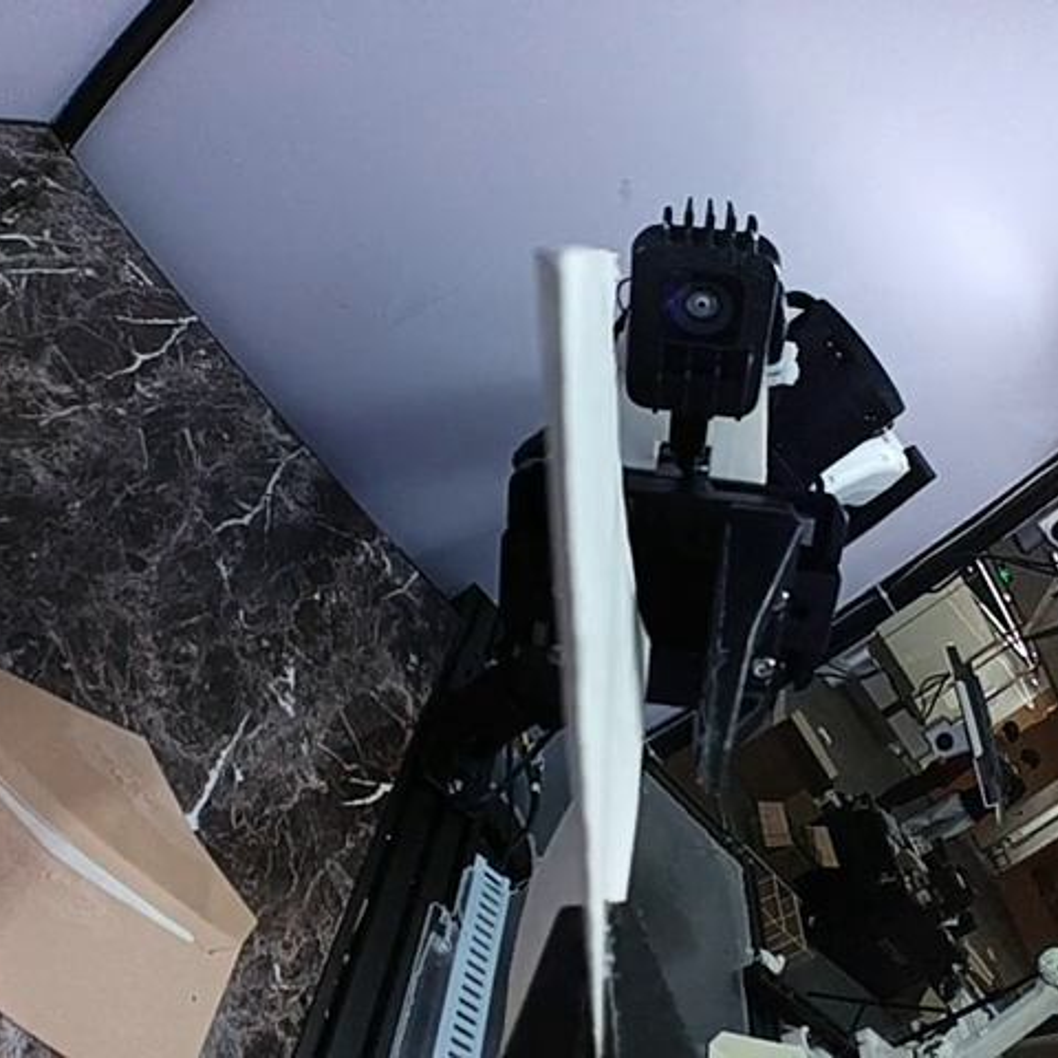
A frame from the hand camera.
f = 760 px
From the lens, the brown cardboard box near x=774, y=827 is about 339.1cm away.
